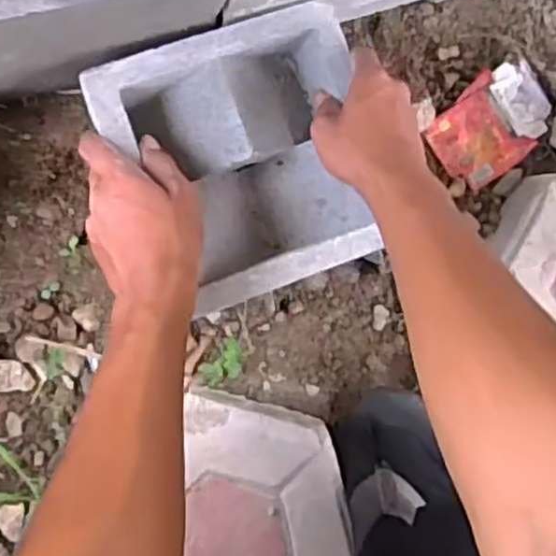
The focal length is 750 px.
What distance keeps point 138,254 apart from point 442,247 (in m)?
0.198

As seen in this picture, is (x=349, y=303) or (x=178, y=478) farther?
(x=349, y=303)

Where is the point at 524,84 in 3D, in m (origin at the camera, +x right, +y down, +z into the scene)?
(0.225, -0.178, 0.685)

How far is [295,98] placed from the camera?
0.609 m

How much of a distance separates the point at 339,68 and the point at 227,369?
0.267m

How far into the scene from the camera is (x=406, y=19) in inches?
26.86

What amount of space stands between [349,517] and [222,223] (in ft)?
0.806

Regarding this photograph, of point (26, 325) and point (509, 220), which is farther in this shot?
point (509, 220)

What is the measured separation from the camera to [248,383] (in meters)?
0.664

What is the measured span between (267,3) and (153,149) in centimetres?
14.1

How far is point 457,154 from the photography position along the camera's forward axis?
2.270 ft

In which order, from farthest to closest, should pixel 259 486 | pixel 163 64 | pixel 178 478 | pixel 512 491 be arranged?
1. pixel 259 486
2. pixel 163 64
3. pixel 178 478
4. pixel 512 491

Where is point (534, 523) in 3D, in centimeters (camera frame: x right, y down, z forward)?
(9.7, 9.2, 30.6)

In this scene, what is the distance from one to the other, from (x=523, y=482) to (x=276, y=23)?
37.4 centimetres

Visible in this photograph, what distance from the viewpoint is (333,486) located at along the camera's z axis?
61.0 centimetres

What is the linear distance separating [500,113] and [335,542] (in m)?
0.394

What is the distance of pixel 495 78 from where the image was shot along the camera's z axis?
2.242 feet

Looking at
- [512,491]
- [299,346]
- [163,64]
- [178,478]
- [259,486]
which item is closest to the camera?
[512,491]

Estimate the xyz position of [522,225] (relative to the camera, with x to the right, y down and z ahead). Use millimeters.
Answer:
(210, -47, 660)

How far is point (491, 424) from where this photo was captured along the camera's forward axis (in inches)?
13.32

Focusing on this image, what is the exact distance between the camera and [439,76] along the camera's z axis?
69.1 centimetres

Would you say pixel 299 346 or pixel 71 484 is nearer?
pixel 71 484

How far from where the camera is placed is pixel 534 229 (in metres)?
0.654
